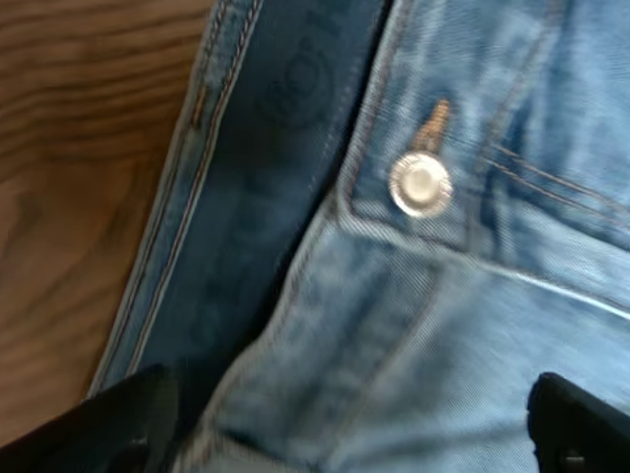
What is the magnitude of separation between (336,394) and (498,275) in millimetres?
65

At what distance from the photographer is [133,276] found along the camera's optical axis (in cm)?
12.8

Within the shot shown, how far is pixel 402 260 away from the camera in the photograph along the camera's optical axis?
12.5 cm

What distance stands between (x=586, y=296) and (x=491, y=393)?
45 millimetres

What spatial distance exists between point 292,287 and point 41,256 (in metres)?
0.070

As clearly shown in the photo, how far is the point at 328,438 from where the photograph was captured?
0.146 meters

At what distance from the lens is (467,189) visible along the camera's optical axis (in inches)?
4.73

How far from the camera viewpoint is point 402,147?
0.379 feet

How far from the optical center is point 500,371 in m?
0.137

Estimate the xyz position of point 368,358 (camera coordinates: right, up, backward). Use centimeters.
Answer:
(1.7, -3.9, -13.6)

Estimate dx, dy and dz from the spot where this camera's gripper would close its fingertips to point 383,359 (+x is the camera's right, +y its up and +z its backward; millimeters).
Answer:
(14, -6, -41)

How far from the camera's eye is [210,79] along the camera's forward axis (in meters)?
0.111

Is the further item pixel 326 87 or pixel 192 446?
pixel 192 446

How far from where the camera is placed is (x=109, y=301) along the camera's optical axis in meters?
0.131

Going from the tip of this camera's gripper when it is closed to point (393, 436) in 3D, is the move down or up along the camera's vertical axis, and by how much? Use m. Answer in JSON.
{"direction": "down", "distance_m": 0.037}

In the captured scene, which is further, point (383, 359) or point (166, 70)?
point (383, 359)

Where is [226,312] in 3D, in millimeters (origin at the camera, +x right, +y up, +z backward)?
(-26, -23, -132)

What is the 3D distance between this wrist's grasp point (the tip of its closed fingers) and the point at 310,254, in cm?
4.3

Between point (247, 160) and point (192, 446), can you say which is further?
point (192, 446)

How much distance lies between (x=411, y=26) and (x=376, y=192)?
0.142ft

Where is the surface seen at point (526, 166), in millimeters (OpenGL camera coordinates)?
(62, 21, -119)

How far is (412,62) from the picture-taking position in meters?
0.108

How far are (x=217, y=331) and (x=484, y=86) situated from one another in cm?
10.5

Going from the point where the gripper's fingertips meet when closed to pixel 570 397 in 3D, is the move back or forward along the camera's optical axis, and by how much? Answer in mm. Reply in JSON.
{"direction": "back", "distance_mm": 20}

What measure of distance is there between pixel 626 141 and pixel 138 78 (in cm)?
13.7
